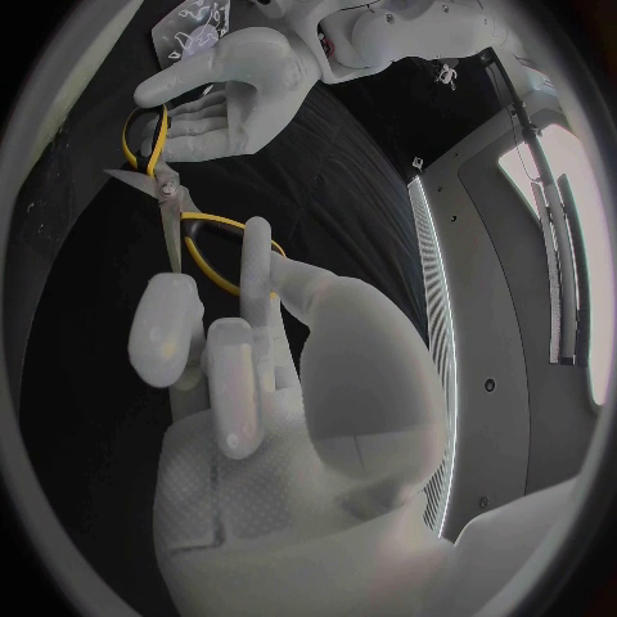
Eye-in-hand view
(1) Seen from the camera, which is farther off, the spot at pixel (296,329) or the spot at pixel (364,153)? Answer in a sentence.
Solution: The more distant is the spot at pixel (364,153).
(2) Seen from the camera, which is farther off, the spot at pixel (445,314) or the spot at pixel (397,166)? Answer in a sentence.
Solution: The more distant is the spot at pixel (397,166).
(3) Seen from the camera, which is farther off, the spot at pixel (409,138) or the spot at pixel (410,309)? Answer in a sentence.
Solution: The more distant is the spot at pixel (409,138).
